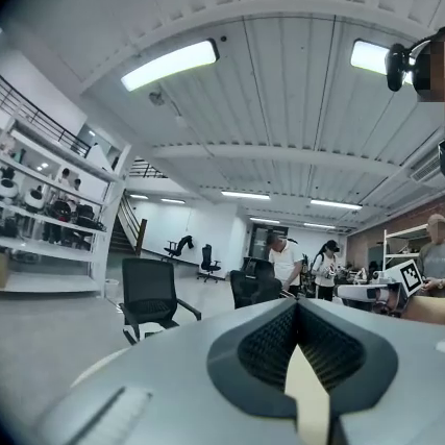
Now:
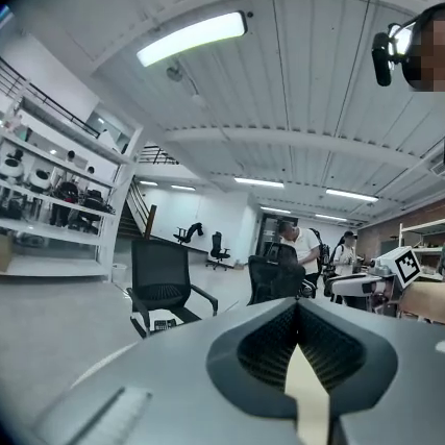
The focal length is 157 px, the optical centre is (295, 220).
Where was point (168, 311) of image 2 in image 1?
[157, 323]
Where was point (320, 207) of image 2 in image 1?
[308, 216]
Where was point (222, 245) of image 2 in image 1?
[212, 257]
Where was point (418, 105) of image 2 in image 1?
[392, 116]
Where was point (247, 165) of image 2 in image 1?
[233, 178]
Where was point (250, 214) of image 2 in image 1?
[240, 225]
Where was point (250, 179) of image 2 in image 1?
[237, 192]
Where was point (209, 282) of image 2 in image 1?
[201, 295]
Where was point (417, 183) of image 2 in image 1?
[400, 190]
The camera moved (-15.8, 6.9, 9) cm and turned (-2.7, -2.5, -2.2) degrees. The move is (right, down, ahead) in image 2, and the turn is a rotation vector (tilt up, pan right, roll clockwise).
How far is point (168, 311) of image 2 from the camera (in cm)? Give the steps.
In image 1: (157, 323)
Lens distortion: too large to triangulate
Depth ≈ 92.1 cm
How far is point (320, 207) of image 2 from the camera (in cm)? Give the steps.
In image 1: (308, 216)
Lens distortion: small
Corrected for the turn = (308, 216) rotated by (2.7, 2.5, 2.2) degrees = (315, 209)
Disparity in x = 315 − 320 = -5 px, too small to triangulate
Depth ≈ 456.6 cm
